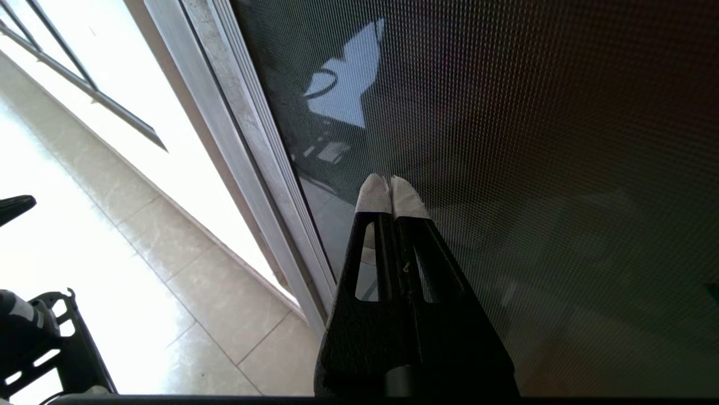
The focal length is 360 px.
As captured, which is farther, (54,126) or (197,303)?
(54,126)

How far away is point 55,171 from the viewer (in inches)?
100.01

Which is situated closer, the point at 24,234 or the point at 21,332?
the point at 21,332

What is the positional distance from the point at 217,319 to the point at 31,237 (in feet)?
5.079

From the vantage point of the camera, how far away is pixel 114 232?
6.678ft

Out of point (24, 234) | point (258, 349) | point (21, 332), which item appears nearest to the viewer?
point (21, 332)

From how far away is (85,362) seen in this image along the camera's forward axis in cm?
53.2

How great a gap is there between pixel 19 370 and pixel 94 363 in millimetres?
104

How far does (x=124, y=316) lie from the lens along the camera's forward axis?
5.427 feet

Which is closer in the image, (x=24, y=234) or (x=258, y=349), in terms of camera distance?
(x=258, y=349)

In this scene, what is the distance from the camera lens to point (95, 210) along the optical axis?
217.7cm

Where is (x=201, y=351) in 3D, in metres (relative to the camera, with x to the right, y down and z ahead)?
(-0.649, 0.600, 1.461)

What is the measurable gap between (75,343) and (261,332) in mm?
964

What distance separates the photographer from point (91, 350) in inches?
21.22

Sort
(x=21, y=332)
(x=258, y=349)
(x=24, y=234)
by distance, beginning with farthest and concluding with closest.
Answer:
(x=24, y=234) > (x=258, y=349) > (x=21, y=332)

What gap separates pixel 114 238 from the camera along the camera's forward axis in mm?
2003

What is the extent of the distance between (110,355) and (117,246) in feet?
2.190

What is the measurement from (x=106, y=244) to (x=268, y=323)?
1.168 m

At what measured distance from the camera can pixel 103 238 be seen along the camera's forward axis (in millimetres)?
2012

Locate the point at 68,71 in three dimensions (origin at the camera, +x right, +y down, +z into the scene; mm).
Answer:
(-1894, -849, 2317)

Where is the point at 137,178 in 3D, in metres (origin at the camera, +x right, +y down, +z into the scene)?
(-1.436, -0.164, 2.314)

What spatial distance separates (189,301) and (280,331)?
48.8 centimetres

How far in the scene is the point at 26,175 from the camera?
259.9cm
